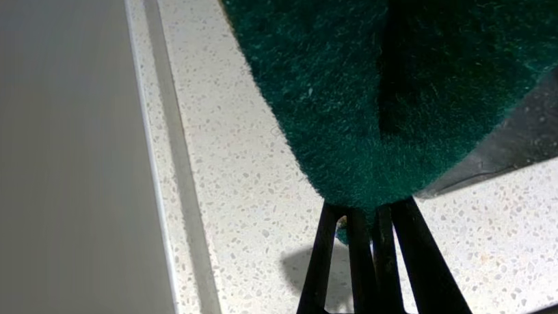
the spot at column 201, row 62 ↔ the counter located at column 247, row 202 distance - 5.8 inches
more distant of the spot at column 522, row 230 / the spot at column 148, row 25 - the spot at column 148, row 25
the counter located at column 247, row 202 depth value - 13.7 inches
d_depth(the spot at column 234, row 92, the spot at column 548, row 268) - 4.5 inches
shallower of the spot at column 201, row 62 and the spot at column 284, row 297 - the spot at column 284, row 297
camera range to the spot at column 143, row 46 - 16.0 inches
